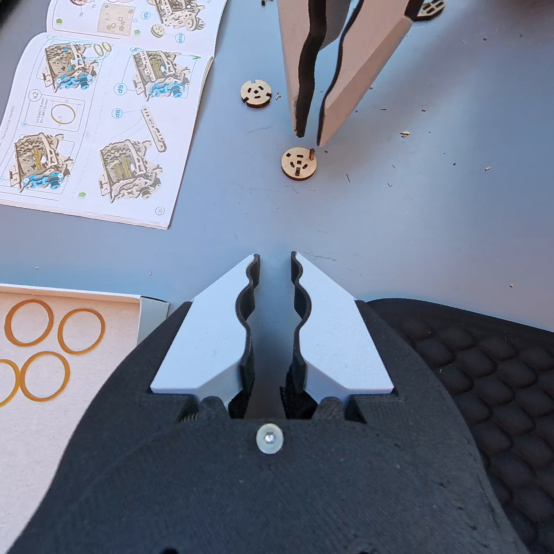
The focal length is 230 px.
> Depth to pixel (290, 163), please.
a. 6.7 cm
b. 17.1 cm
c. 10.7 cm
b
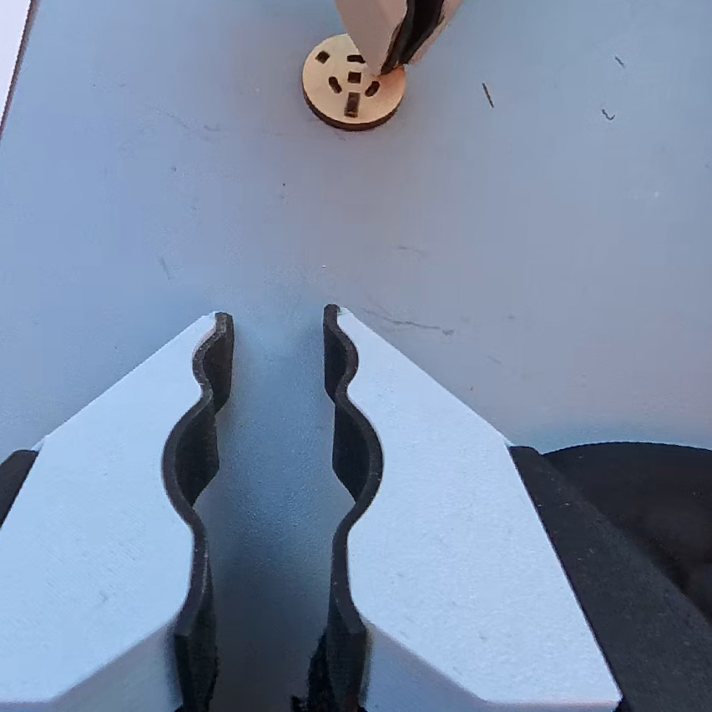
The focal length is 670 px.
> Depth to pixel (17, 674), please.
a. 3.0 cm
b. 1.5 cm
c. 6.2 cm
c
